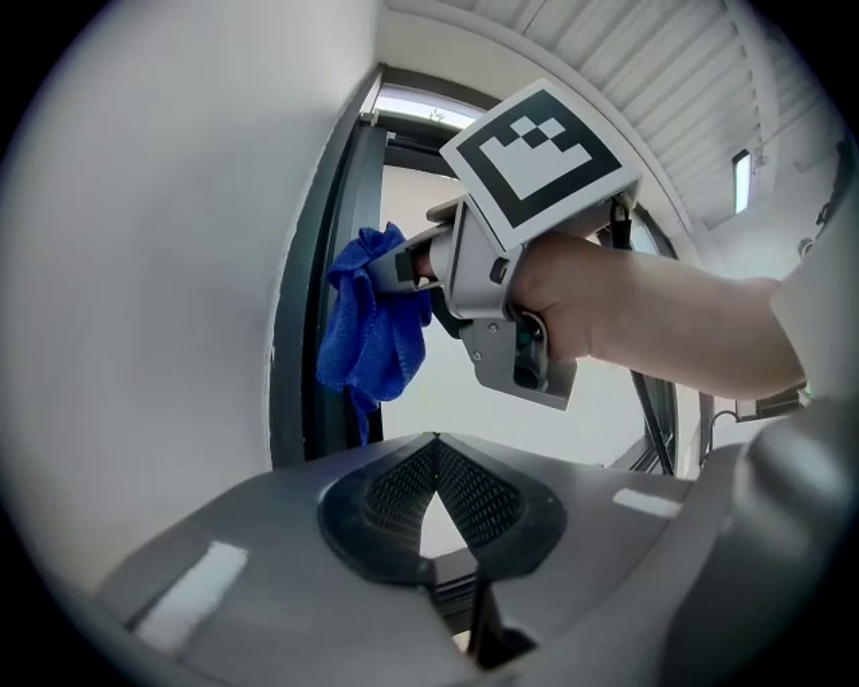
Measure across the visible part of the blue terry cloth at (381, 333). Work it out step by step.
True size ≈ 7.3 cm
Opposite edges: (327, 328), (422, 338)
Size in the image = √((422 − 327)² + (338 − 328)²) = 96 px
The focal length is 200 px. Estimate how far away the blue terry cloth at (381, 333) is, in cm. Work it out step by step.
Depth = focal length × true size ÷ size in the image = 200 × 7.3 ÷ 96 = 15.2 cm
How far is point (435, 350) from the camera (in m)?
0.297
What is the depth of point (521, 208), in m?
0.086
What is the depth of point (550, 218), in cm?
8.1
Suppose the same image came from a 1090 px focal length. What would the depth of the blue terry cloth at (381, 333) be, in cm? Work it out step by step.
Depth = focal length × true size ÷ size in the image = 1090 × 7.3 ÷ 96 = 82.9 cm
